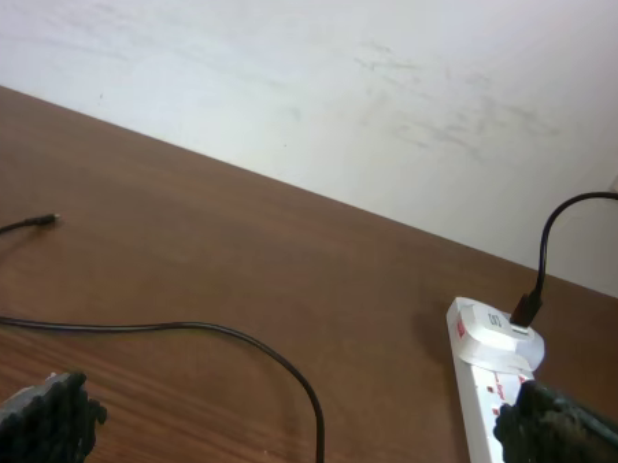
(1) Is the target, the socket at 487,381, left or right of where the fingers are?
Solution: right
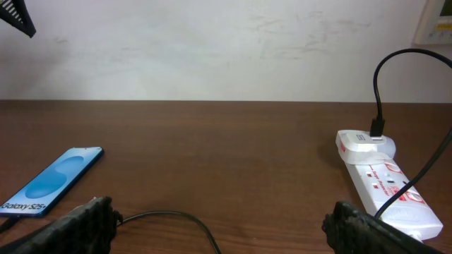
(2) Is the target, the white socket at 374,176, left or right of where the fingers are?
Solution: right
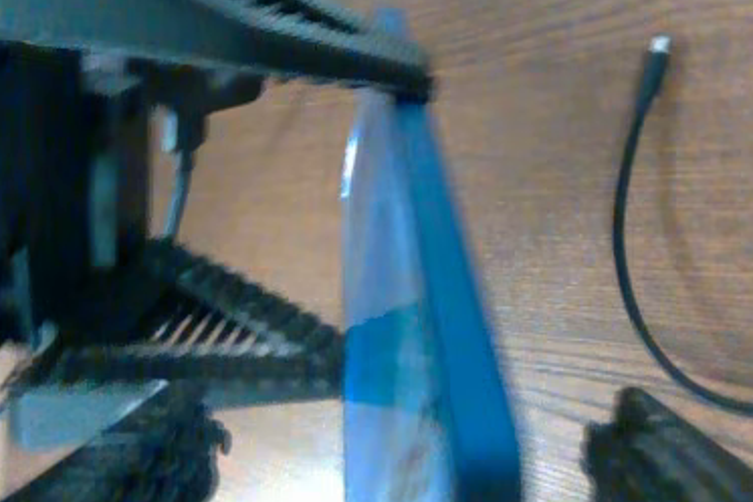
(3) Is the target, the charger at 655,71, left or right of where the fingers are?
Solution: right
